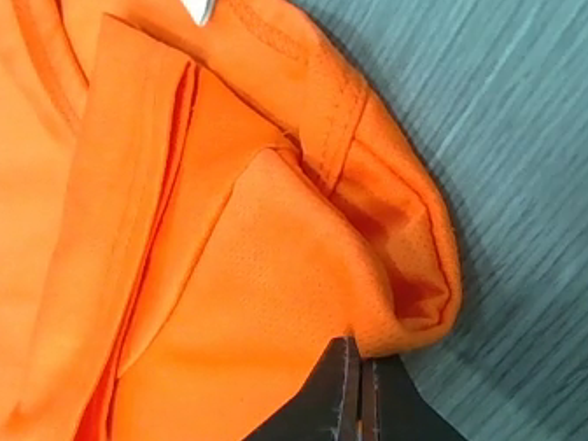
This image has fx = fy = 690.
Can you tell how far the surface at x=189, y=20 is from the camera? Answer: Roughly 20.4cm.
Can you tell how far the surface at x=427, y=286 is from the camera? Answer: Roughly 14.9cm.
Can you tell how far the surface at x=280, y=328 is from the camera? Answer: Roughly 17.5cm.
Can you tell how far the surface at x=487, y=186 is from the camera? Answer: Roughly 14.4cm.
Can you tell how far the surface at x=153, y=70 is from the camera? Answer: Roughly 20.9cm.
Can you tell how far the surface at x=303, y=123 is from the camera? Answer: Roughly 17.1cm.
